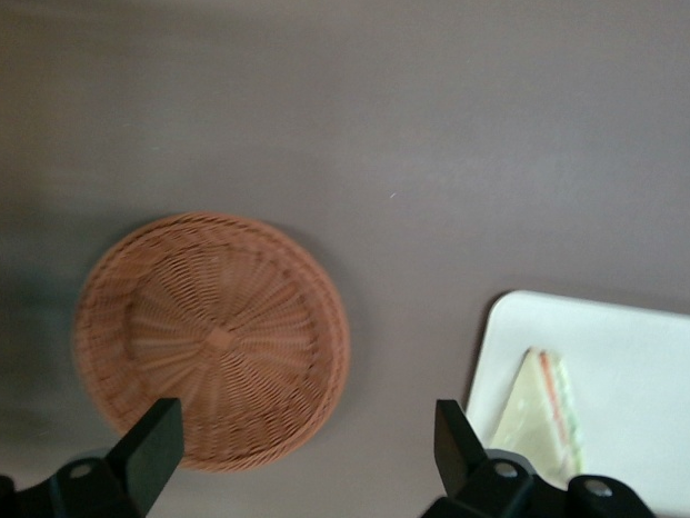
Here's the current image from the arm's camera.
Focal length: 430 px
sandwich visible?
Answer: yes
Locate the basket with one point. Don't guess: give "None" if it isn't shown.
Answer: <212, 339>
Give the depth of the spot at pixel <582, 336> relative to the camera. Use inches. A rough figure will do.
Answer: 21 in
What's the depth of the spot at pixel <261, 152> in this frame? Use inches. A rough figure will do.
Answer: 19 in
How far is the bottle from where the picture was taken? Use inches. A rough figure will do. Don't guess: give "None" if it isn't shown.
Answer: None
Tell me how far it is between the spot at pixel <155, 415> and the tray seen at <630, 360>. Use inches. A rough figure will do. Don't guess: give "None" if it isn't shown.
Answer: 23 in
